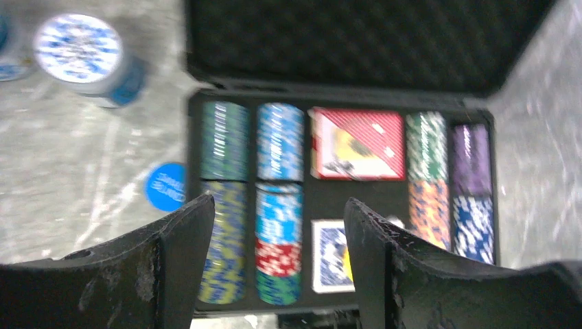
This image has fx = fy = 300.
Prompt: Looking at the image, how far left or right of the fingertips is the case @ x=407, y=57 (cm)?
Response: 12.4 centimetres right

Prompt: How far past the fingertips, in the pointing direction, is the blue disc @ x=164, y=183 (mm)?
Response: Approx. 98 millimetres

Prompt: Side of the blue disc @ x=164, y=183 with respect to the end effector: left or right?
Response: Left

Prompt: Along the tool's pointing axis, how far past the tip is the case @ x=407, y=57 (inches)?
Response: Approx. 7.7 inches

